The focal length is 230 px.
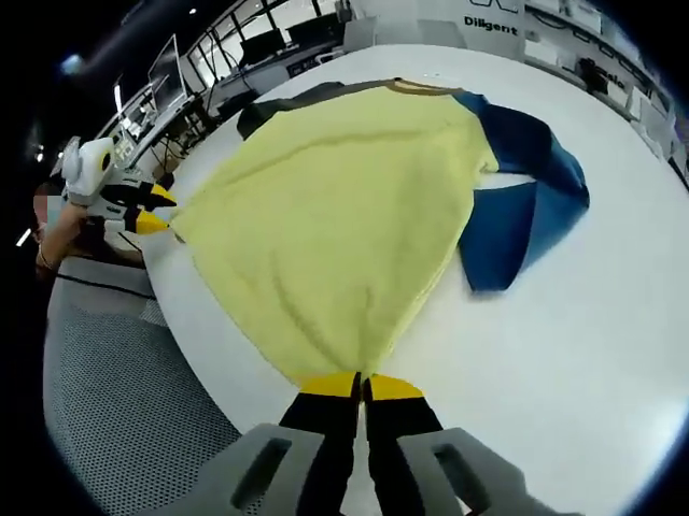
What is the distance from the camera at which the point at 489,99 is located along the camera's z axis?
9.49 inches

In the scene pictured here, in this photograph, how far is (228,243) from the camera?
194 millimetres

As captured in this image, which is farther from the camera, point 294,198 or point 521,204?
point 294,198

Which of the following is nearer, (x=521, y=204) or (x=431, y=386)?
(x=431, y=386)

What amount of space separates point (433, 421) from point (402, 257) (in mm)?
103

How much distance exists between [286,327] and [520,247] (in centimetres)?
17.0

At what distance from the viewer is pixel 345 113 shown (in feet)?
0.876

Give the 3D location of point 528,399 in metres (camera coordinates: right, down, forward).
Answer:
(0.101, 0.077, 0.088)

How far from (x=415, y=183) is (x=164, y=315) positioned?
0.287 m

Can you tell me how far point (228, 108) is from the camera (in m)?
1.733

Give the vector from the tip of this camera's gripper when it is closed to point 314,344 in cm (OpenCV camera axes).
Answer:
(-3.8, -0.8, 0.7)

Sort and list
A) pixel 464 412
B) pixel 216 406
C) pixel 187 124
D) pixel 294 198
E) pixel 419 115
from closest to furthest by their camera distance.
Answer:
pixel 464 412 < pixel 216 406 < pixel 294 198 < pixel 419 115 < pixel 187 124

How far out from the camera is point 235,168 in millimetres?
263

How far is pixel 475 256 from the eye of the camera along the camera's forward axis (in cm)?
13.5

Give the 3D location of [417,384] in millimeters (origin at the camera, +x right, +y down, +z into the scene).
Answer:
(34, 65, 112)

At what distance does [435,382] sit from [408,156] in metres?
0.187

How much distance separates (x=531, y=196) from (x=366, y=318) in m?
0.171

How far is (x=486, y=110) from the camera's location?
0.179 m

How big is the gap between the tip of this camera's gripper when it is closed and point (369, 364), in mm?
8

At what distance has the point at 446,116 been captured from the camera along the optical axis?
0.216 metres

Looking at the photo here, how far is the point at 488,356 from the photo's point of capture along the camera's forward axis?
0.108 m

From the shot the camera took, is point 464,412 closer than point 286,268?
Yes

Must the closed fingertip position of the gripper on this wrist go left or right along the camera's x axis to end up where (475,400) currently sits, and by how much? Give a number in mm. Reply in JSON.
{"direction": "right", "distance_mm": 55}

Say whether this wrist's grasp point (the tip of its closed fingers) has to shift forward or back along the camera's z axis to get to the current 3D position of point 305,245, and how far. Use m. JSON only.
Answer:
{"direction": "forward", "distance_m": 0.042}

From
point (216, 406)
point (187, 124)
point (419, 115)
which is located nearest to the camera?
point (216, 406)

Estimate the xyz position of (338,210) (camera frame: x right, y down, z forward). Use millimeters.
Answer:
(-15, -47, 178)

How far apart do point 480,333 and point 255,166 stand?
11.60 inches
